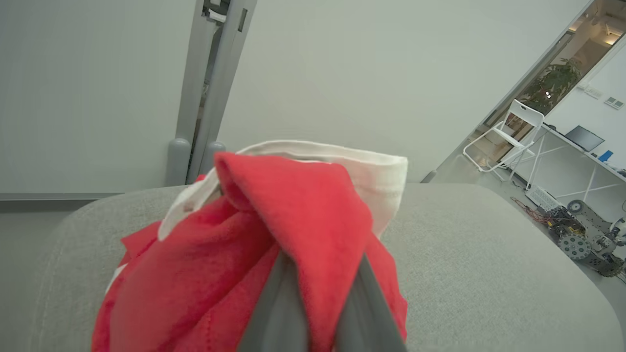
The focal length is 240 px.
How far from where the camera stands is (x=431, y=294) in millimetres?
281

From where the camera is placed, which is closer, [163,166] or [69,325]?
[69,325]

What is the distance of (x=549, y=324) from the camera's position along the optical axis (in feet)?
1.118

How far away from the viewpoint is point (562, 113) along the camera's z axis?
2.776 meters

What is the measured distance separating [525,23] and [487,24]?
17.3 cm

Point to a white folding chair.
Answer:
[508,132]

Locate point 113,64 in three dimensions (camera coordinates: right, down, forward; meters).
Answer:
(-0.299, -0.167, 0.348)

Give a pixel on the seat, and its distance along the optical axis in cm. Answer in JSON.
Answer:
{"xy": [464, 253], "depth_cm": 38.4}

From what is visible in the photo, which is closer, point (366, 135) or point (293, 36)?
point (293, 36)

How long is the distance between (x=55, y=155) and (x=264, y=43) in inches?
16.27

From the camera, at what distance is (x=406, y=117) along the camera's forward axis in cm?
72.8

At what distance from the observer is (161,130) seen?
44.8 cm

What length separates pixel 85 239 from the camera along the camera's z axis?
7.55 inches

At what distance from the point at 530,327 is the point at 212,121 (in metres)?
0.619

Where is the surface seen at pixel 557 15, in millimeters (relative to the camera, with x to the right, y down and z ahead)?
(752, -491, 683)

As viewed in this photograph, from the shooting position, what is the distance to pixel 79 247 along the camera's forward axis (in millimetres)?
186

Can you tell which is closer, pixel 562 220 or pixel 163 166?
pixel 163 166

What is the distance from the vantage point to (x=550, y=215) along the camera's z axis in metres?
2.158

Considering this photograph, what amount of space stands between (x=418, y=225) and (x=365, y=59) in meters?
0.370
